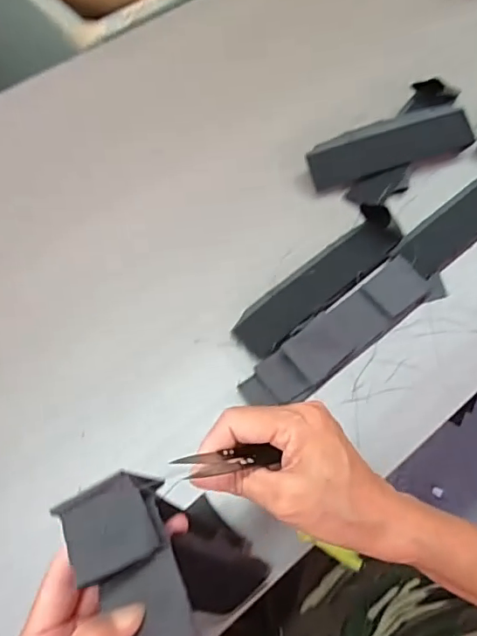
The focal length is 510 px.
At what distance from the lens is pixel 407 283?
469 mm

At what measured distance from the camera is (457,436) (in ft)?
3.592

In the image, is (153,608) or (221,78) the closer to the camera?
(153,608)

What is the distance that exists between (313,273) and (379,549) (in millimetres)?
268

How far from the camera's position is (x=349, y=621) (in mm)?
442

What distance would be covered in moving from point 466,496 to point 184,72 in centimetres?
99.3

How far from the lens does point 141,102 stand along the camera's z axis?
24.03 inches

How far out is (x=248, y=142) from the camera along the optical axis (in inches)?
24.92

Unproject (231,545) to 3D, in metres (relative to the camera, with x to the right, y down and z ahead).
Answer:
(-0.003, 0.155, 0.346)

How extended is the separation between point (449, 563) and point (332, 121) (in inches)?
20.04

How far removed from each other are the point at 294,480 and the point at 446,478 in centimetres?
95.8

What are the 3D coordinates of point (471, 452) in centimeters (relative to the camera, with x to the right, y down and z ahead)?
(52.9, 30.3, 108.5)

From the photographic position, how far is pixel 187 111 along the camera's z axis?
623mm

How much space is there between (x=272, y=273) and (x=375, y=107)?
0.824 ft

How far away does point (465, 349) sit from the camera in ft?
1.465

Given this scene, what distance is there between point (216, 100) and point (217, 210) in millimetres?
128

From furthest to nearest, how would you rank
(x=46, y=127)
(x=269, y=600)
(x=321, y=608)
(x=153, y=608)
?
1. (x=46, y=127)
2. (x=269, y=600)
3. (x=321, y=608)
4. (x=153, y=608)

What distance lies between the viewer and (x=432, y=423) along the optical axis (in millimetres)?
427

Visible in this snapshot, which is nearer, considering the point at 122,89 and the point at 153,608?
the point at 153,608

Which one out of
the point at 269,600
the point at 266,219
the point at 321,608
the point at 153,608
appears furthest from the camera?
the point at 266,219

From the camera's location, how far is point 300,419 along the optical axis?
0.277 metres

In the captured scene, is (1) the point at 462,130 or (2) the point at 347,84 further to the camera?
(2) the point at 347,84

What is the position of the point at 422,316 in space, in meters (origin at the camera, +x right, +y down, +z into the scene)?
(0.176, -0.001, 0.464)
